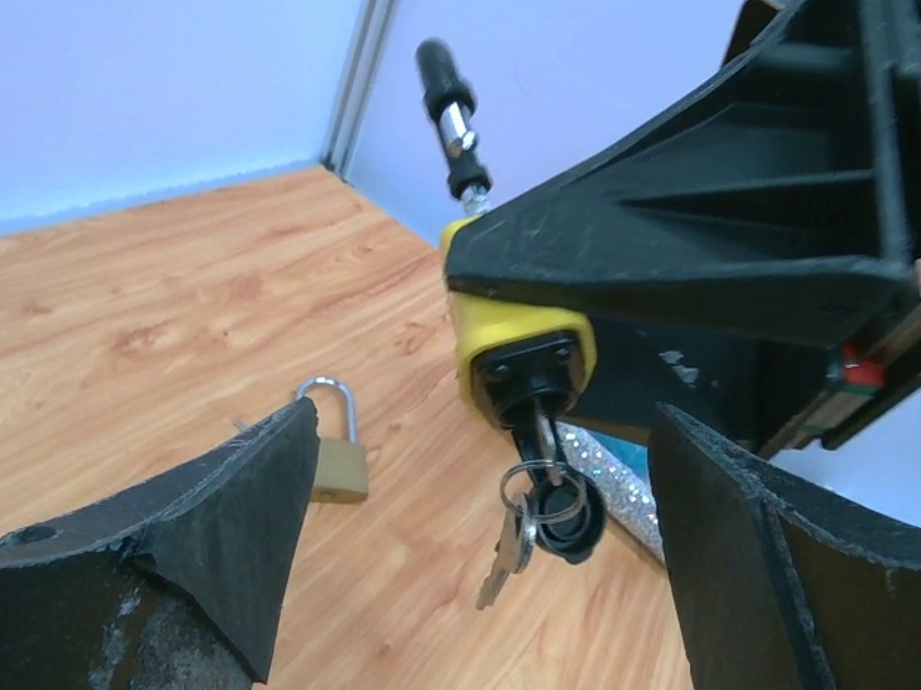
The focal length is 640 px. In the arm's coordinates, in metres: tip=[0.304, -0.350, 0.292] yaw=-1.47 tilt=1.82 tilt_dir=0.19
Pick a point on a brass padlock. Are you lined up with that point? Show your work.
Brass padlock: pixel (342, 477)
Where the gripper would land, going straight down: (483, 417)
Gap right in the image ≈ -0.009 m
Gap up in the image ≈ 0.195 m, after correcting for the viewing angle (in raw pixels, the point is below the landing spot)
Image right, in the arm's axes = (cos(yaw), sin(yaw)) = (cos(-1.47), sin(-1.47)) = (0.101, -0.995)
Image up, in the arm's axes = (-sin(yaw), cos(yaw)) = (0.995, 0.101)
Move = gap right × image right + gap up × image up = -0.009 × (0.101, -0.995) + 0.195 × (0.995, 0.101) = (0.193, 0.029) m
Target = tip + move = (0.304, -0.350) + (0.193, 0.029) = (0.497, -0.321) m
Distance to move = √(0.193² + 0.029²) = 0.195 m
Lined up (within 0.02 m)? 0.195 ≥ 0.02, so no
